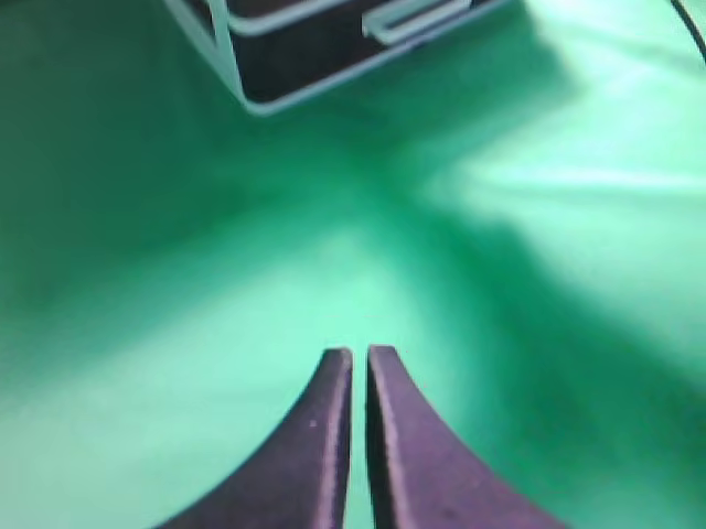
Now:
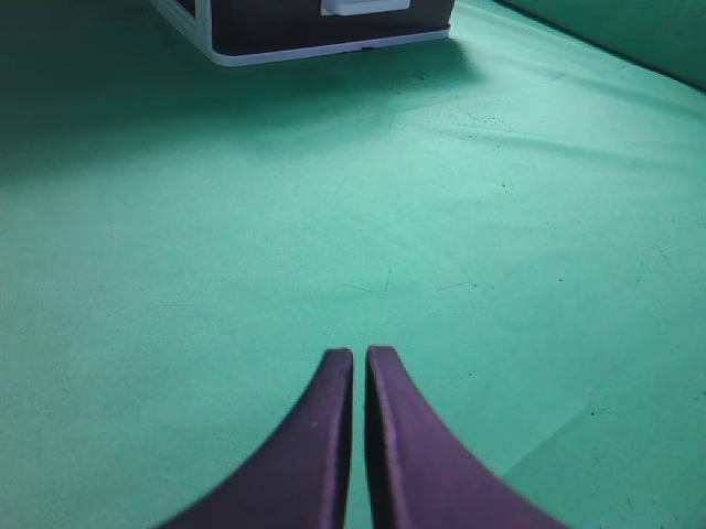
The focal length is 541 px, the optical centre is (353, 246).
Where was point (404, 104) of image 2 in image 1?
[462, 147]
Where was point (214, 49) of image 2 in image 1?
[246, 98]
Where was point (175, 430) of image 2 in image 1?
out of view
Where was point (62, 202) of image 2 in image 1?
[130, 375]
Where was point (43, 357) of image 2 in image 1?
out of view
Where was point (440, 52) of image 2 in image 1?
[512, 34]
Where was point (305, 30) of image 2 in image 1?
[346, 53]
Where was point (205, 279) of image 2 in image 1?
hidden
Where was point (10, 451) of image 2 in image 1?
out of view
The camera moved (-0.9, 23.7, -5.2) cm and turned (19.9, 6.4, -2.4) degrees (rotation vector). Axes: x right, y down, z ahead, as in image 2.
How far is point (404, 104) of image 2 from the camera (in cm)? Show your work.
In image 1: (462, 147)
Lens distortion: small
Corrected for the turn = (462, 147) rotated by (-19.9, -6.4, 2.4) degrees = (400, 340)
Shift in y = 340 − 104 = 236 px
Pixels from centre = 340 − 246 = 94 px
Depth = (focal length × move down − pixels from centre × move ahead) ÷ shift = (541 × 23.7 − 94 × (-5.2)) ÷ 236 = (12821.7 − (-488.8)) ÷ 236 = 13310.5 ÷ 236 = 56.4 cm
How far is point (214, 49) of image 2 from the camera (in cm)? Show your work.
In image 1: (246, 98)
Lens distortion: small
Corrected for the turn = (246, 98) rotated by (-19.9, -6.4, 2.4) degrees = (188, 283)
Shift in y = 283 − 49 = 234 px
Pixels from centre = 283 − 246 = 37 px
Depth = (focal length × move down − pixels from centre × move ahead) ÷ shift = (541 × 23.7 − 37 × (-5.2)) ÷ 234 = (12821.7 − (-192.4)) ÷ 234 = 13014.1 ÷ 234 = 55.6 cm
